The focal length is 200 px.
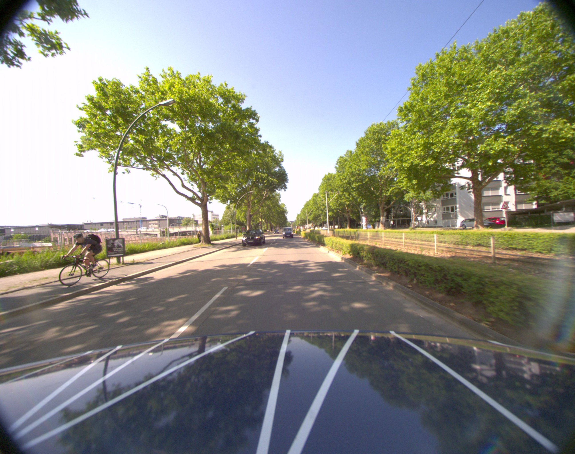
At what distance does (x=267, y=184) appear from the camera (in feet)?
124

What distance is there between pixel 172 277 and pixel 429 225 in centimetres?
5412

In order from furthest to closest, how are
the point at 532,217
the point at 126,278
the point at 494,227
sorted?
1. the point at 494,227
2. the point at 532,217
3. the point at 126,278

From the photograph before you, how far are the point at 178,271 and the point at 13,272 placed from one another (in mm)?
6663

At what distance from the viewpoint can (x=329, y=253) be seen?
12.2 metres

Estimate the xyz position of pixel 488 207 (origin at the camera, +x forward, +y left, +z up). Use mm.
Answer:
(38785, -38336, 4144)

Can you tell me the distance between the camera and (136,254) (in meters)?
15.6

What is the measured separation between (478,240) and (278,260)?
33.9ft

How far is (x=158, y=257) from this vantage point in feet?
44.4

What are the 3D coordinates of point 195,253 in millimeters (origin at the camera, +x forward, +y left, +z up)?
(15654, 7222, -1895)

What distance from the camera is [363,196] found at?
1724 inches

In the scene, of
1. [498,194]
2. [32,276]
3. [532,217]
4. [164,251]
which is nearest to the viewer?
[32,276]

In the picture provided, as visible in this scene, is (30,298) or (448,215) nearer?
(30,298)

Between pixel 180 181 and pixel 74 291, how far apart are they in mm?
15005

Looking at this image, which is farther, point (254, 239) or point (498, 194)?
point (498, 194)

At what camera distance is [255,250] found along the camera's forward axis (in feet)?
55.2

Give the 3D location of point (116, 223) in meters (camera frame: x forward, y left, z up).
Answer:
(10.34, 8.81, 0.31)

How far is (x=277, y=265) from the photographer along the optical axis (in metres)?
9.31

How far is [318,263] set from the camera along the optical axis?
9436mm

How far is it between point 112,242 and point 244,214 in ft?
180

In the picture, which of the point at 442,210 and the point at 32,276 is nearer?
the point at 32,276

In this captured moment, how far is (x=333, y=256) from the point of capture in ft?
36.3

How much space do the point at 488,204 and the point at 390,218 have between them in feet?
70.6
